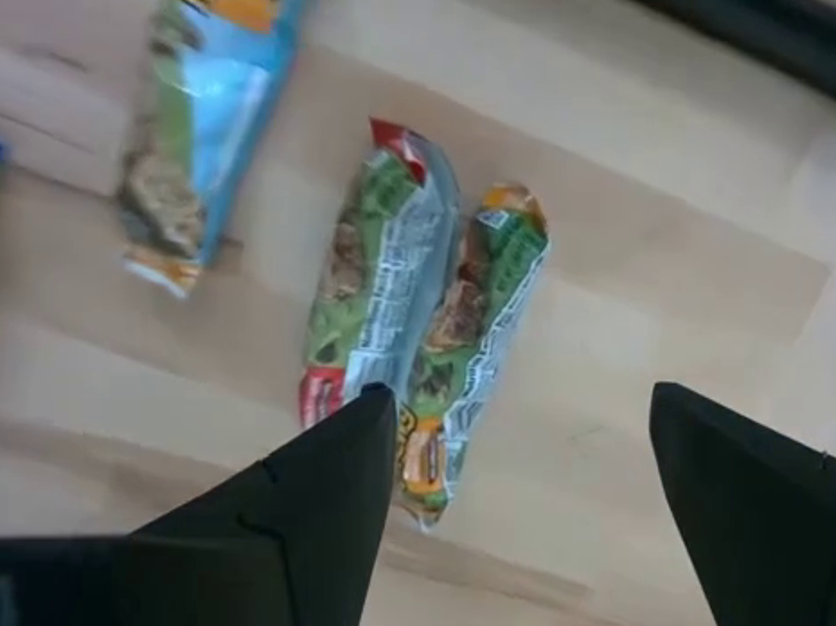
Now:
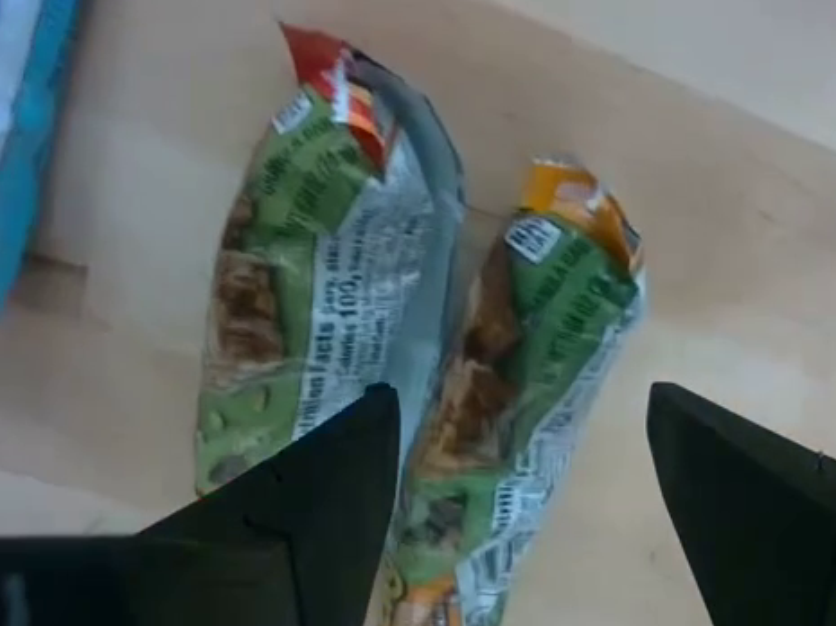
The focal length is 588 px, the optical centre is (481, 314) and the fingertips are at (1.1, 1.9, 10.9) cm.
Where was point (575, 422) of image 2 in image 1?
[514, 321]
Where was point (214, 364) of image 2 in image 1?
[326, 285]
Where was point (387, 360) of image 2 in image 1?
[413, 295]
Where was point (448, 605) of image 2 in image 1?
[437, 440]
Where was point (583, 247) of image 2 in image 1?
[520, 220]
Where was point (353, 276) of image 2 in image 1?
[399, 244]
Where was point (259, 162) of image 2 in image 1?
[363, 179]
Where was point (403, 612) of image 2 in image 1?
[412, 439]
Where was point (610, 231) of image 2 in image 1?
[534, 212]
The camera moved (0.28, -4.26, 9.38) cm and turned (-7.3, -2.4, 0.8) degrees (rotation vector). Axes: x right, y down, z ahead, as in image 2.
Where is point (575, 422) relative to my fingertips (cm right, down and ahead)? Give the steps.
Match in image 1: (514, 321)
Lens distortion: small
With the camera's turn undone = (514, 321) rotated by (7.3, 2.4, -0.8) degrees = (539, 245)
Parallax in y = 245 - 422 = -177 px
Pixels from centre = 245 - 314 = -69 px
Depth = (focal length * move down - pixels from centre * move ahead) / parallax = (588 * (-4.26) - (-69) * 9.38) / (-177) = (-2504.88 - (-647.22)) / (-177) = -1857.66 / (-177) = 10.5 cm
Right of the camera = (x - centre x) * depth / focal length = (575 - 481) * 10.5 / 588 = 1.7 cm
Down from the camera = (y - centre y) * depth / focal length = (422 - 314) * 10.5 / 588 = 1.9 cm
From the fingertips = (right, down, depth) - fingertips = (1.7, 1.9, 10.5) - (1.1, 1.9, 10.9) = (0.6, 0.0, -0.4) cm
Between the fingers? yes
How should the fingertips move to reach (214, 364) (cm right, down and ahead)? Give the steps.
Match in image 1: (326, 285)
Lens distortion: small
With the camera's turn undone = (326, 285) rotated by (7.3, 2.4, -0.8) degrees = (349, 212)
Parallax in y = 212 - 364 = -152 px
Pixels from centre = 212 - 314 = -102 px
Depth = (focal length * move down - pixels from centre * move ahead) / parallax = (588 * (-4.26) - (-102) * 9.38) / (-152) = (-2504.88 - (-956.76)) / (-152) = -1548.12 / (-152) = 10.2 cm
Right of the camera = (x - centre x) * depth / focal length = (214 - 481) * 10.2 / 588 = -4.6 cm
Down from the camera = (y - centre y) * depth / focal length = (364 - 314) * 10.2 / 588 = 0.9 cm
From the fingertips = (right, down, depth) - fingertips = (-4.6, 0.9, 10.2) - (1.1, 1.9, 10.9) = (-5.7, -1.0, -0.7) cm
Between the fingers? no
